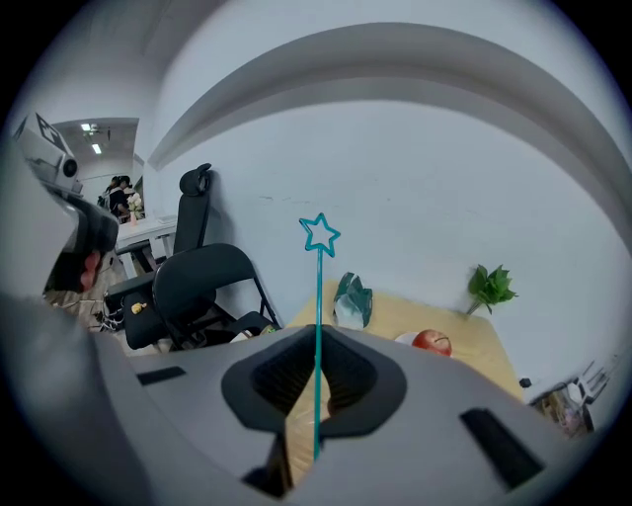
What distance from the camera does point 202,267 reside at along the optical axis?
20.85 inches

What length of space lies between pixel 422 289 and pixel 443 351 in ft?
0.858

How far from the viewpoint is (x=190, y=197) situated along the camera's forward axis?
697mm

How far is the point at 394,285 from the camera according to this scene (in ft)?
1.509

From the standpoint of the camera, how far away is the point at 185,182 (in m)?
0.690

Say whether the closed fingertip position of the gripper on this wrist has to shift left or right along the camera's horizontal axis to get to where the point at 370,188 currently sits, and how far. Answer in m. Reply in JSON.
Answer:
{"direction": "right", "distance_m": 0.165}

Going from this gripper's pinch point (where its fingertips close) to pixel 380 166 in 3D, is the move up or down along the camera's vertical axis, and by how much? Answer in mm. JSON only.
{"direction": "up", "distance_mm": 304}

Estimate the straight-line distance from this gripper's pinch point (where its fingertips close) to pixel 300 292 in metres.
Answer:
0.565

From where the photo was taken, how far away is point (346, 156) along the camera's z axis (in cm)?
41.1

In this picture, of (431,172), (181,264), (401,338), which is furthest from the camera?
(181,264)

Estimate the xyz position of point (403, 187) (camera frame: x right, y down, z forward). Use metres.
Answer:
(0.242, -0.186, 0.369)

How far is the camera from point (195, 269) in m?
0.500

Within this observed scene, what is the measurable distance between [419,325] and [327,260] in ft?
1.185

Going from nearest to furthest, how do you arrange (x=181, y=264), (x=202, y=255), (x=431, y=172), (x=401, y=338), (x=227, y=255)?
1. (x=401, y=338)
2. (x=431, y=172)
3. (x=181, y=264)
4. (x=202, y=255)
5. (x=227, y=255)

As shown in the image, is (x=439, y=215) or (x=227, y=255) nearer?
(x=439, y=215)

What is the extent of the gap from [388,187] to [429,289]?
34.5cm

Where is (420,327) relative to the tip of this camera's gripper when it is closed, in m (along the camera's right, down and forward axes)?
(0.284, 0.149, 0.227)

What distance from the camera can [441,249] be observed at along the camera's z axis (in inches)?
14.44

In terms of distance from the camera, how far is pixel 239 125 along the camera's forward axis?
0.540 metres

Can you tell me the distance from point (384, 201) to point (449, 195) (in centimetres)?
19.0

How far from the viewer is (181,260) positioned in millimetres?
459

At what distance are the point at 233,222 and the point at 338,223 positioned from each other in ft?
1.910

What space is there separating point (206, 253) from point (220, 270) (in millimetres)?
95

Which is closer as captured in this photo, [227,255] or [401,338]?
[401,338]

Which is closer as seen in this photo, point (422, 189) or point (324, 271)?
point (422, 189)

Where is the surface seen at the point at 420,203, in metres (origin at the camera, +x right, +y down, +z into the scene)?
(0.289, -0.141, 0.362)

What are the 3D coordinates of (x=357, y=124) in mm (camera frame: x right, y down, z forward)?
(122, -391, 361)
